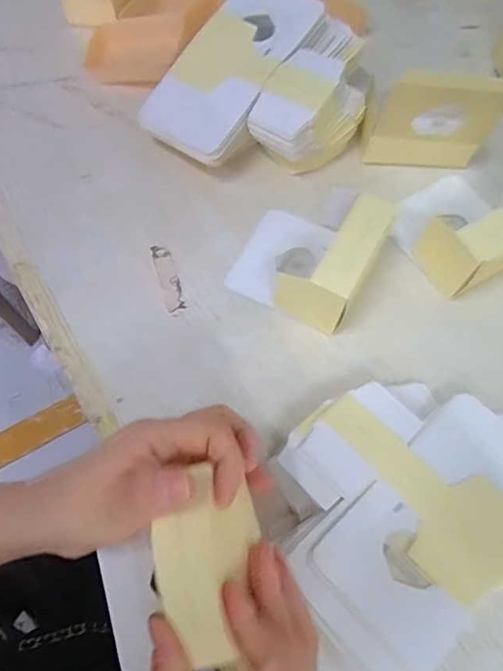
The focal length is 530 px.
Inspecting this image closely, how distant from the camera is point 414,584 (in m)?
0.330

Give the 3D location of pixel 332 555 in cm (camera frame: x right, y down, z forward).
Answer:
(5.3, 14.5, 33.7)

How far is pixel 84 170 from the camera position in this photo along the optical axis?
20.47 inches

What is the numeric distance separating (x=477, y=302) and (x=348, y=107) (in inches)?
8.15

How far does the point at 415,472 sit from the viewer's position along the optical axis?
1.200 feet

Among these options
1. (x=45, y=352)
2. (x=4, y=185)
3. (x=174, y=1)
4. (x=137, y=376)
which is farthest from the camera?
(x=45, y=352)

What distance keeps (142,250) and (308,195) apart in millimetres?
161

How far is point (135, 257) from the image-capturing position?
0.470 metres

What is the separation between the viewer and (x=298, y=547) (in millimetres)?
338

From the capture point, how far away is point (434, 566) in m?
0.335

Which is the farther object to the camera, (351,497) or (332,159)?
(332,159)

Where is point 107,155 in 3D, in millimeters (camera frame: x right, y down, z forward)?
(-142, -175, 523)

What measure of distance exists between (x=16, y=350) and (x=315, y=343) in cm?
98.9

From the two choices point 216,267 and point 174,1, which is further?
point 174,1

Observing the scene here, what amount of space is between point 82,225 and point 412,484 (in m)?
0.358

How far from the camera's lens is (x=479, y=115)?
18.07 inches

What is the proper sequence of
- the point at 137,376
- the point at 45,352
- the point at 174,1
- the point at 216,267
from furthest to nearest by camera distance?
the point at 45,352, the point at 174,1, the point at 216,267, the point at 137,376

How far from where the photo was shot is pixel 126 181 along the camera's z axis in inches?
20.03

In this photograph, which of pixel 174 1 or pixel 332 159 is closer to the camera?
pixel 332 159

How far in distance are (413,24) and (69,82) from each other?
0.377m

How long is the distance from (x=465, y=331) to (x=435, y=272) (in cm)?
5.7

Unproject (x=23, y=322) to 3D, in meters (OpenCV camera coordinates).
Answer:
(-0.527, -0.028, 1.198)

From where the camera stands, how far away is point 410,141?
48.6 cm
